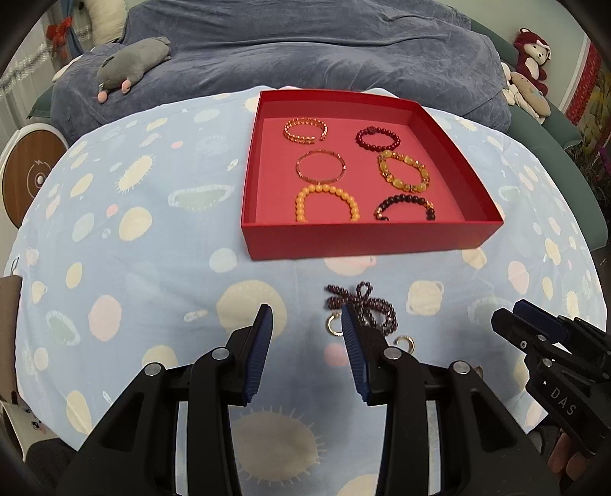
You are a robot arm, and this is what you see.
Work out how far the point at 373,62 is from the camera's viewpoint. Give it in centimeters. Return JSON.
Answer:
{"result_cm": 68.2}
How far does the point at 379,113 lie from the point of view of this shot (centimeters)? Return JSON.
Answer:
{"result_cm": 31.0}
Does the point at 323,101 lie beyond 10 cm of the camera? Return JSON.
Answer:
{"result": true}
Tell me if the point at 306,285 is beyond 10 cm from the camera. Return JSON.
Answer:
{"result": true}
Checking: how far is the point at 370,205 from my camera right now (centimeters)? Return JSON.
Answer:
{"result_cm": 23.1}
quick check: the point at 436,139 or the point at 388,124 closer to cam? Return JSON.
Answer:
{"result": "point at 436,139"}
